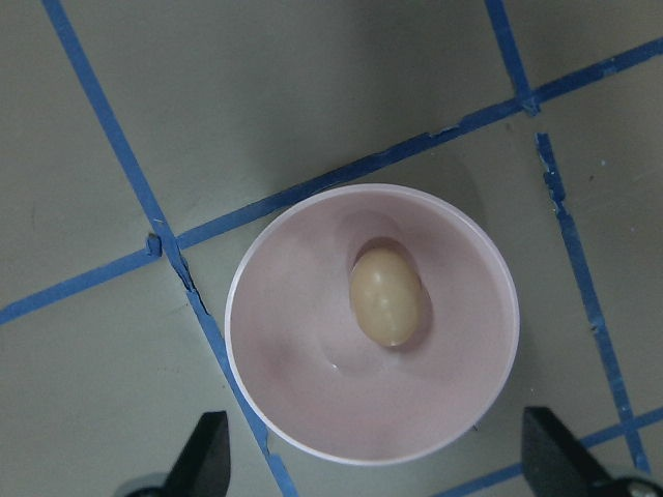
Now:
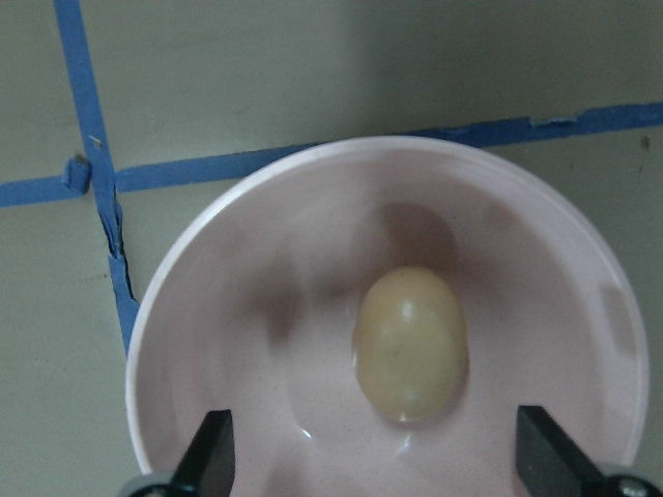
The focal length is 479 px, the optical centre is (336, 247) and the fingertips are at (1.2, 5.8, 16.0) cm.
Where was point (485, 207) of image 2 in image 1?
[408, 206]
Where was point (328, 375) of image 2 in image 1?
[344, 330]
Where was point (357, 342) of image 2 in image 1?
[353, 305]
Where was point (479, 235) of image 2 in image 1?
[411, 220]
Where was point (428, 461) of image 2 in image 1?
[419, 366]
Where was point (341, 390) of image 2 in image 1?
[355, 338]
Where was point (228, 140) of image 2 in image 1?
[240, 199]
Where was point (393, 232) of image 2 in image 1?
[358, 229]
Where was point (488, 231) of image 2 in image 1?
[412, 216]
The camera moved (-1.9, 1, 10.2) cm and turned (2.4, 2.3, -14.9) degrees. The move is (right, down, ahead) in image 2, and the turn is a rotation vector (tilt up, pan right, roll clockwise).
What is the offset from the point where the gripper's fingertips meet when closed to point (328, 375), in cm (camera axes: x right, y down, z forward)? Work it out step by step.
Same point in image 1: (344, 330)
Lens distortion: small
Corrected for the turn = (344, 330) rotated by (-2.4, -2.3, 14.9) degrees = (301, 347)
Shift in y = 347 − 375 = -28 px
Pixels from centre = 347 − 247 = 100 px
Depth = (focal length × move down − pixels from centre × move ahead) ÷ shift = (479 × 1 − 100 × 10.2) ÷ (-28) = (479 − 1020) ÷ (-28) = -541 ÷ (-28) = 19.3 cm
Right of the camera = (x − centre x) × depth ÷ focal length = (328 − 336) × 19.3 ÷ 479 = -0.3 cm
Down from the camera = (y − centre y) × depth ÷ focal length = (375 − 247) × 19.3 ÷ 479 = 5.2 cm
From the fingertips = (right, down, depth) − fingertips = (-0.3, 5.2, 19.3) − (1.2, 5.8, 16.0) = (-1.5, -0.6, 3.3) cm
Between the fingers? no
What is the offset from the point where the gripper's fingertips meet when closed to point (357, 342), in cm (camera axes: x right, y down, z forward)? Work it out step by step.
Same point in image 1: (353, 305)
Lens distortion: small
Corrected for the turn = (353, 305) rotated by (-2.4, -2.3, 14.9) degrees = (316, 325)
Shift in x = 316 − 357 = -41 px
Pixels from centre = 316 − 336 = -20 px
Depth = (focal length × move right − pixels from centre × move ahead) ÷ shift = (479 × (-1.9) − (-20) × 10.2) ÷ (-41) = (-910.1 − (-204)) ÷ (-41) = -706.1 ÷ (-41) = 17.2 cm
Right of the camera = (x − centre x) × depth ÷ focal length = (357 − 336) × 17.2 ÷ 479 = 0.8 cm
Down from the camera = (y − centre y) × depth ÷ focal length = (342 − 247) × 17.2 ÷ 479 = 3.4 cm
From the fingertips = (right, down, depth) − fingertips = (0.8, 3.4, 17.2) − (1.2, 5.8, 16.0) = (-0.4, -2.4, 1.2) cm
Between the fingers? no
